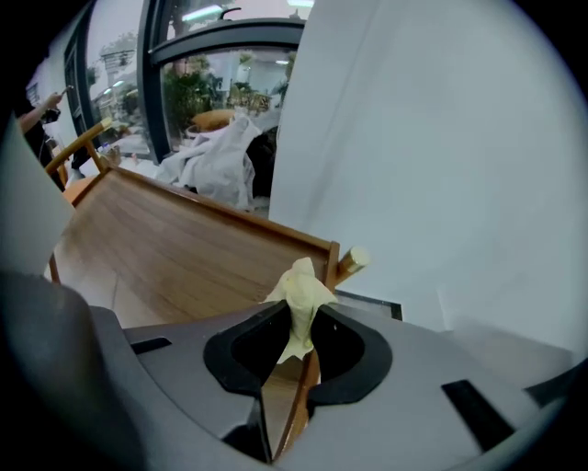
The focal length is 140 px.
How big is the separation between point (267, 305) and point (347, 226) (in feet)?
1.187

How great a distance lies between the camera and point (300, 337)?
3.94 inches

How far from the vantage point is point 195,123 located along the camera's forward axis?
90.0 centimetres

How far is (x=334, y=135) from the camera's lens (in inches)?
9.14

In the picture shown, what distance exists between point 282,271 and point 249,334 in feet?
0.320

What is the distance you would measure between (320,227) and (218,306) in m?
0.355

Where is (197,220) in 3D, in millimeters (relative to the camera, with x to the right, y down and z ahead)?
(-147, -21, 171)

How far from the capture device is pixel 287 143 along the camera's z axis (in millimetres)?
262

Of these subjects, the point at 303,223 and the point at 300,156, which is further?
the point at 303,223

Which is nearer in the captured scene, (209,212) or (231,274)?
(231,274)

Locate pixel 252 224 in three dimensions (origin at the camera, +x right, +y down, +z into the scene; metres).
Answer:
(-0.064, -0.014, 0.179)

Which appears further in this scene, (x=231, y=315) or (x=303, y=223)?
(x=303, y=223)

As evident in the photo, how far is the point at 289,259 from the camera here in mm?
168

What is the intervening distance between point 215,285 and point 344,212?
33.9 cm

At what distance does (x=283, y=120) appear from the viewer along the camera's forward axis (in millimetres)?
228

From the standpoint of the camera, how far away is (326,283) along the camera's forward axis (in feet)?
0.475

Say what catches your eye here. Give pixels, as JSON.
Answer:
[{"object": "white wall", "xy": [442, 166]}]

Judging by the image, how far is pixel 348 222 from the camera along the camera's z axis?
391 mm
